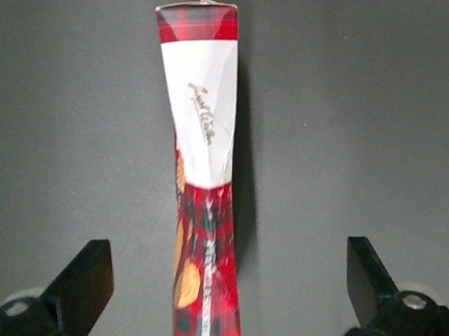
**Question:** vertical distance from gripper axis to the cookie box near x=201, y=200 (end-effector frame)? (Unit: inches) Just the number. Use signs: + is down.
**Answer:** -0.1

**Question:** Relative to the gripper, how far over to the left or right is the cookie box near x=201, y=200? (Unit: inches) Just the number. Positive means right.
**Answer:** -0.6

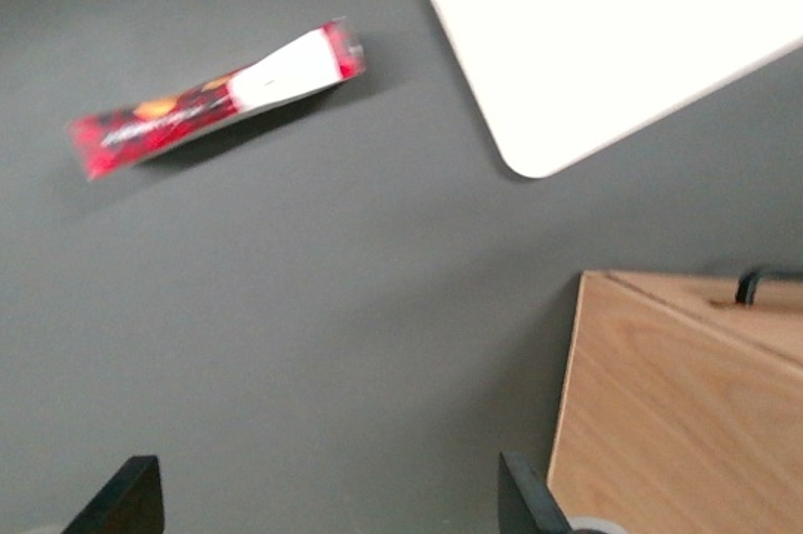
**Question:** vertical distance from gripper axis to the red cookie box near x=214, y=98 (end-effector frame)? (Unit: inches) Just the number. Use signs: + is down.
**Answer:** -5.3

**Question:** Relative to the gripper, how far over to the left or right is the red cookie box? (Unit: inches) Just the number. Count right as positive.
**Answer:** -3.7

